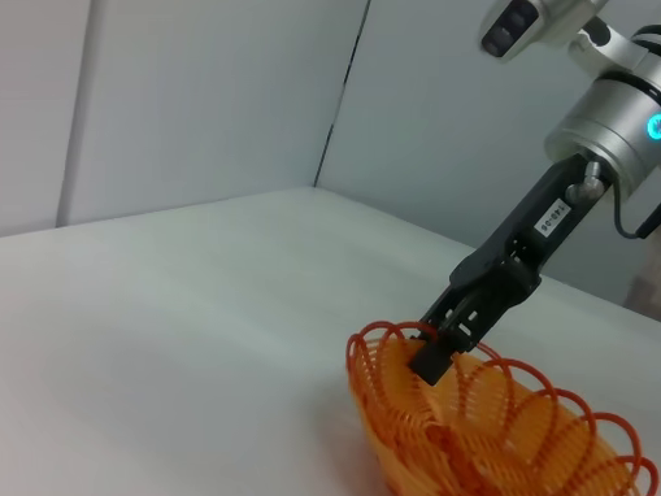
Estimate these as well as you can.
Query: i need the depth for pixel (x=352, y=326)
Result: 54.9 cm
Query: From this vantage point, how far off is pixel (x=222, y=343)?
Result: 46.4 cm
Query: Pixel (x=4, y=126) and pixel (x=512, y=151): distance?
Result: 53.5 cm
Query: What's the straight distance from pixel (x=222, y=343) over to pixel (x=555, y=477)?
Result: 19.7 cm
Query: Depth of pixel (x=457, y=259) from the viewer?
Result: 80.0 cm
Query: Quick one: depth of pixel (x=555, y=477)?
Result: 38.4 cm
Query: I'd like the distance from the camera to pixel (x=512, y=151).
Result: 84.9 cm
